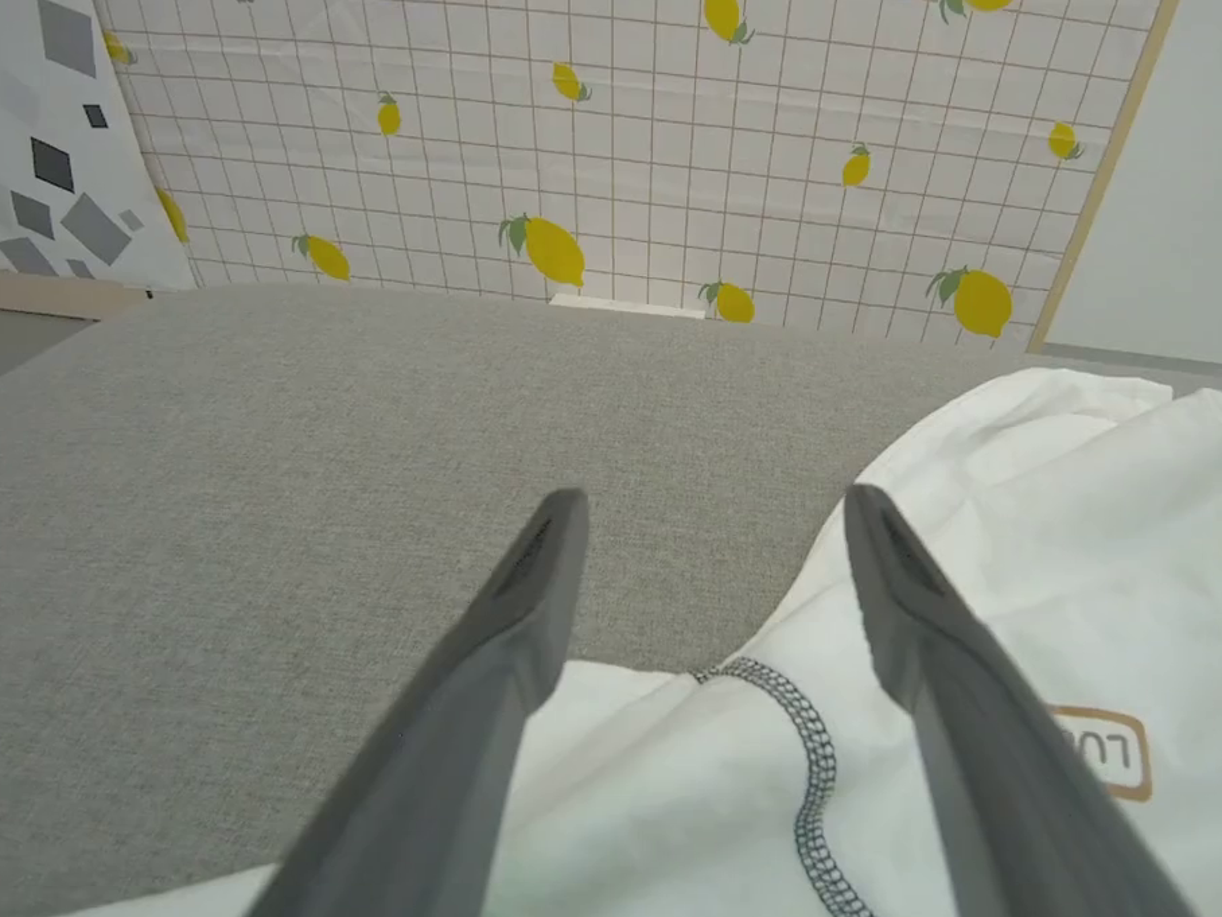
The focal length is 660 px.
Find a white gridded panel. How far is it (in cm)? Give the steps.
Pixel: (643, 135)
Endpoints: (151, 173), (1101, 173)
Size in the image = 1101 - 151 = 950 px
True size ≈ 127.0 cm
Depth = focal length · true size / size in the image = 660 · 127.0 / 950 = 88.2 cm
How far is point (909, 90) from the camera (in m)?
0.756
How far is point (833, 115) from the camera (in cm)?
78.1
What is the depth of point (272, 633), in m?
0.205
